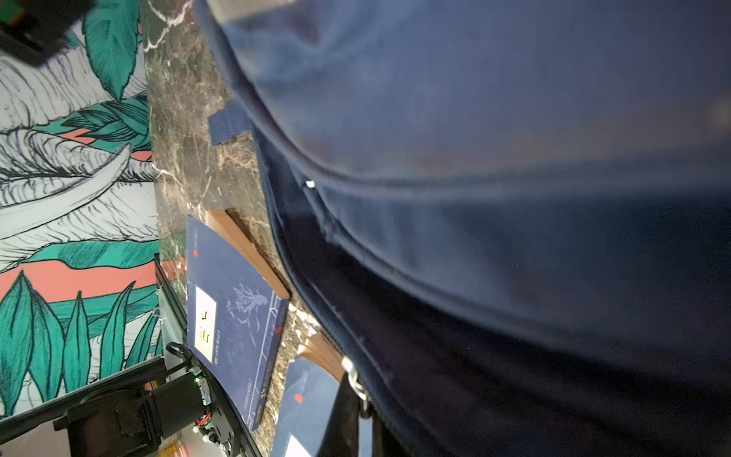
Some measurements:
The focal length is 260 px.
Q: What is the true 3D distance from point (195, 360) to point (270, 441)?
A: 8 inches
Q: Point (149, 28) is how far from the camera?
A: 14 inches
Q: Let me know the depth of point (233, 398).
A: 11 inches
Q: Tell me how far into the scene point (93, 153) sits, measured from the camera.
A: 17 inches
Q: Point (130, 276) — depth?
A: 21 inches
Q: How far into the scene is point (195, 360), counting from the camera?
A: 15 inches
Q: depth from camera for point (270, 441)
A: 11 inches
